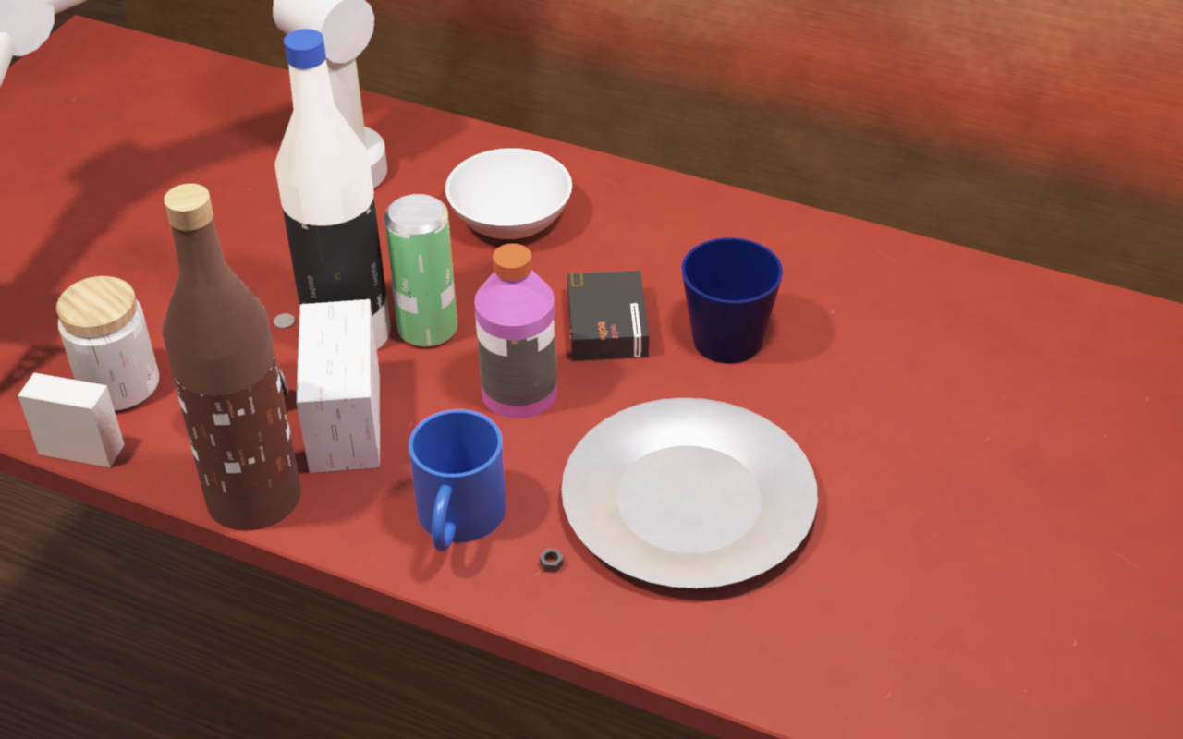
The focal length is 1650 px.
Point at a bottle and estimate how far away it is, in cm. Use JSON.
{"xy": [328, 193], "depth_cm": 131.7}
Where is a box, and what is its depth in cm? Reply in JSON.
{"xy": [607, 315], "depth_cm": 144.1}
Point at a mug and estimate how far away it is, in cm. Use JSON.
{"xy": [462, 494], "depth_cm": 125.2}
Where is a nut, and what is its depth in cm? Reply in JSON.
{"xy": [551, 555], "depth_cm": 127.4}
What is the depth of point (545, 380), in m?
1.371
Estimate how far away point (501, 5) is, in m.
1.710
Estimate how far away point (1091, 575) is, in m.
1.261
